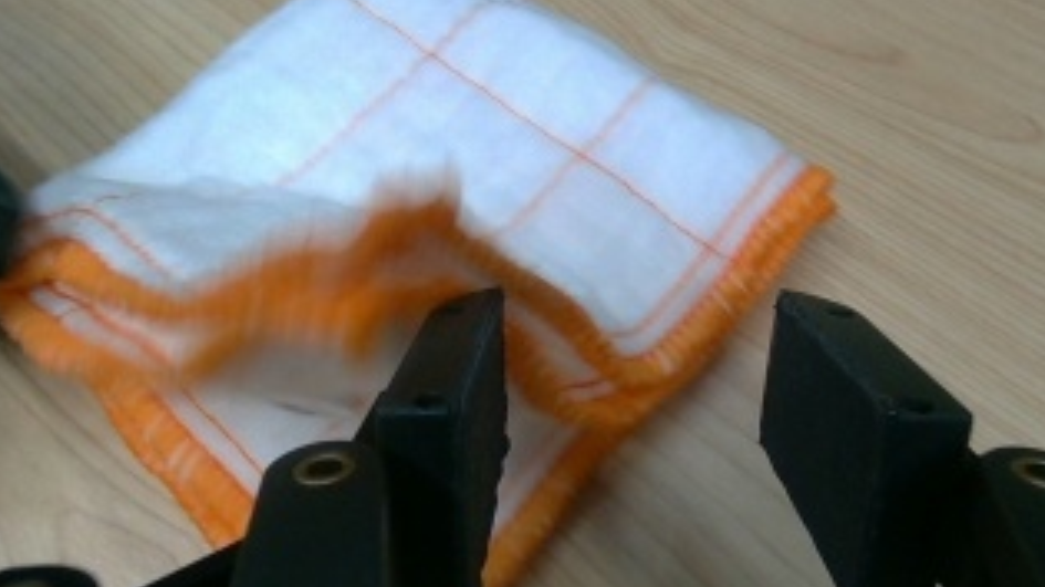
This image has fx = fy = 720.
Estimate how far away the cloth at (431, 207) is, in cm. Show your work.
Physical size ≈ 13.6 cm
Opposite edges: (176, 495), (591, 29)
Apparent size = sqrt((591 - 176)^2 + (495 - 29)^2) = 624 px
Depth = focal length * physical size / apparent size = 720 * 13.6 / 624 = 15.7 cm
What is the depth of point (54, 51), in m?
0.208
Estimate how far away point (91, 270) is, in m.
0.137
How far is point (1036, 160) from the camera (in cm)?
18.4
